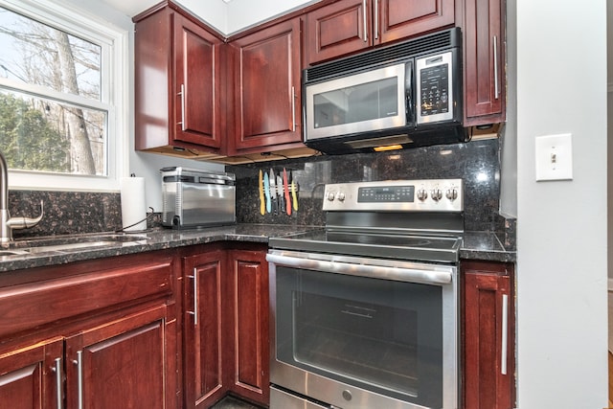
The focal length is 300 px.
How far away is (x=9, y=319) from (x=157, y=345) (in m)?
0.53

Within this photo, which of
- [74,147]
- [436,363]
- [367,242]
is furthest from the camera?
[74,147]

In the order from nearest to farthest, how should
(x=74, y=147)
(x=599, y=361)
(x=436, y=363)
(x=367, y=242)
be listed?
(x=599, y=361)
(x=436, y=363)
(x=367, y=242)
(x=74, y=147)

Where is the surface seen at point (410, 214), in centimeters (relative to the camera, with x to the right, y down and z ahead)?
(55, 5, 160)

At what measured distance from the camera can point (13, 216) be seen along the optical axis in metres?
1.35

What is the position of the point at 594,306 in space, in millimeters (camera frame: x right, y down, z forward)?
(820, 292, 866)

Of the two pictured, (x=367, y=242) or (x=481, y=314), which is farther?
(x=367, y=242)

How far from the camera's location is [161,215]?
195cm

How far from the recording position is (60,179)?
5.06 feet

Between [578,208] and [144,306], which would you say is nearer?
[578,208]

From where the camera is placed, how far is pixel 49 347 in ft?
3.07

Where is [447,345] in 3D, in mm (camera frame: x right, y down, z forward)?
(493, 492, 1061)

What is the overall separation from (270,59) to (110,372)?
1.73 meters

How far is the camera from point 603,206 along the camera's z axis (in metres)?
0.86

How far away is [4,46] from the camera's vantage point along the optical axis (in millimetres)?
1418

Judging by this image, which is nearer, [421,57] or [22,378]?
[22,378]

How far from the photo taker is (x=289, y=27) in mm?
1765

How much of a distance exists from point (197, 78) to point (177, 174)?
60cm

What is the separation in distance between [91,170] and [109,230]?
0.35 meters

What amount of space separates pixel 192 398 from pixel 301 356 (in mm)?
545

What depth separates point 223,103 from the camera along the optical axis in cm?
199

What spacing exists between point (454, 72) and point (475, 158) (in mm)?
482

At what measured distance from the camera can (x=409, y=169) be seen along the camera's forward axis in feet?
5.66
